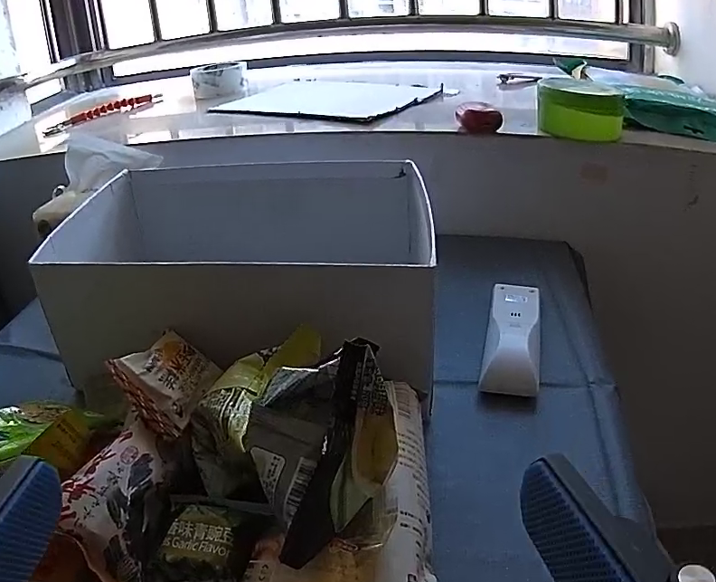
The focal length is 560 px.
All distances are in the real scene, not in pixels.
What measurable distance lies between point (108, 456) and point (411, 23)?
885 millimetres

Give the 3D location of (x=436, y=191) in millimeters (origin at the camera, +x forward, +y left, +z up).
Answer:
(612, -88, 110)

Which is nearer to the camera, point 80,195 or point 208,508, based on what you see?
point 208,508

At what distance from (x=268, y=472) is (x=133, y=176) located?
1.313 feet

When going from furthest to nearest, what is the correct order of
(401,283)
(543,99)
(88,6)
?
1. (88,6)
2. (543,99)
3. (401,283)

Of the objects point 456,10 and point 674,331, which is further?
point 456,10

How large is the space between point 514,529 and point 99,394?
1.014 feet

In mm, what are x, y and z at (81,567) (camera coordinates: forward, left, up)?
(258, 152, -157)

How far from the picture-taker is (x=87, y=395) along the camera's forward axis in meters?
0.396

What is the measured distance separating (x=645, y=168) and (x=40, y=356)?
0.655m

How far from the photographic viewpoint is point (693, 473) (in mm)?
774

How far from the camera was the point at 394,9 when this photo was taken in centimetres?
92.4

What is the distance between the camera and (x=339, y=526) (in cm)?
22.1

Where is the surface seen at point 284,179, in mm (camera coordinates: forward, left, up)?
(509, 67, 104)

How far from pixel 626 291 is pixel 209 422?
1.776ft

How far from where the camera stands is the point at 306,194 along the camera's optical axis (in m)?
0.513

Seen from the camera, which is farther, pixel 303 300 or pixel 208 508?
pixel 303 300

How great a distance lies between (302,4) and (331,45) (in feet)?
0.435

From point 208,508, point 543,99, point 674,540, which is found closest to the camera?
point 208,508

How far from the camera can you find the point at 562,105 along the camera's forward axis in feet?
1.772

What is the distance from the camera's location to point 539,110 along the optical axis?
575 millimetres

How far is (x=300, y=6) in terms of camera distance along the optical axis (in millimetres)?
941

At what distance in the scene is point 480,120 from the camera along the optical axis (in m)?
0.566
